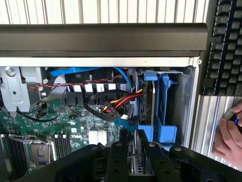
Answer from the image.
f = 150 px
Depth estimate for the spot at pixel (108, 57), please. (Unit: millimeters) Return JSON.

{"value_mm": 175}

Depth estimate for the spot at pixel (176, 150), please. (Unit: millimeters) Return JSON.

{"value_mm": 100}

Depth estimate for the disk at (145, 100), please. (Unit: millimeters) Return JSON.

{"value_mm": 201}

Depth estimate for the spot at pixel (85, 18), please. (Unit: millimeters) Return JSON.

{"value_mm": 327}

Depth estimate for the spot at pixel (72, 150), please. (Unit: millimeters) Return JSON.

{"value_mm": 391}

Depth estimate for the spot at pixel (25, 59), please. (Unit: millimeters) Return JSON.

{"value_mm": 179}

